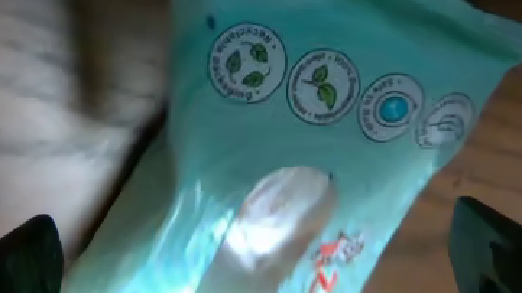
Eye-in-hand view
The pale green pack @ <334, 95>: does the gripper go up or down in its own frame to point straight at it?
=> up
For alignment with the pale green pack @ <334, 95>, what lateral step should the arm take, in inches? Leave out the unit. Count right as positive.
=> 0.7
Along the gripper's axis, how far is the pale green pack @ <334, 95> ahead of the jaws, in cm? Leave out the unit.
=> 0.9
